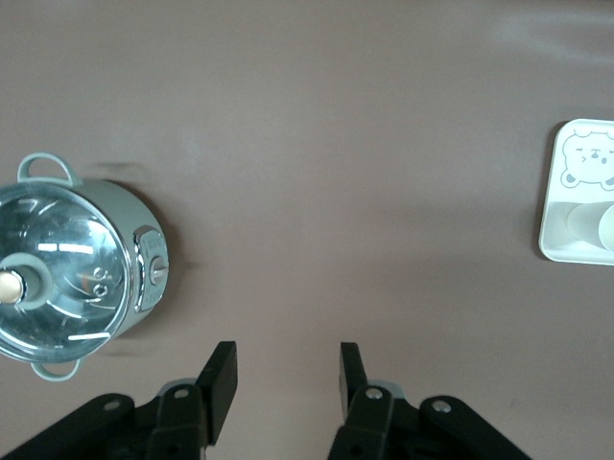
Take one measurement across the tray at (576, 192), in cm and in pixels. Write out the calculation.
Real size ≈ 22.2 cm
Opposite edges: (576, 120), (576, 262)
Apparent size = 262 - 120 = 142 px
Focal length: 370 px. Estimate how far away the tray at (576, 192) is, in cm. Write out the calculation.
Depth = focal length · real size / apparent size = 370 · 22.2 / 142 = 57.8 cm
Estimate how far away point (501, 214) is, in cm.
59.1
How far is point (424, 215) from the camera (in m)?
0.593
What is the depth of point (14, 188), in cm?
46.7
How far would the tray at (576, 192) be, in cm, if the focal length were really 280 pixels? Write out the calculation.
Depth = focal length · real size / apparent size = 280 · 22.2 / 142 = 43.8 cm
